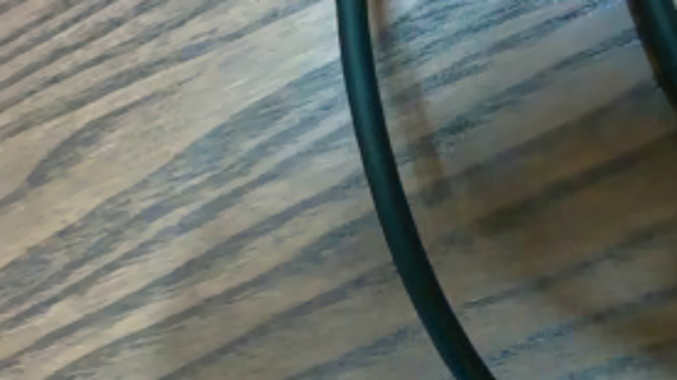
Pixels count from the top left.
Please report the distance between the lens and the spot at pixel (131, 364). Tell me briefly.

Approximately 15.4 centimeters.

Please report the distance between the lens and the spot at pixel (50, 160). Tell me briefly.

Approximately 15.2 centimeters.

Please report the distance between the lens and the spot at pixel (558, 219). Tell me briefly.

Approximately 12.9 centimeters.

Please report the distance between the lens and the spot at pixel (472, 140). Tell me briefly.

Approximately 13.1 centimeters.

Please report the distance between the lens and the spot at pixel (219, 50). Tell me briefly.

Approximately 14.1 centimeters.

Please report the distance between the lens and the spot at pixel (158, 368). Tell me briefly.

Approximately 15.2 centimeters.

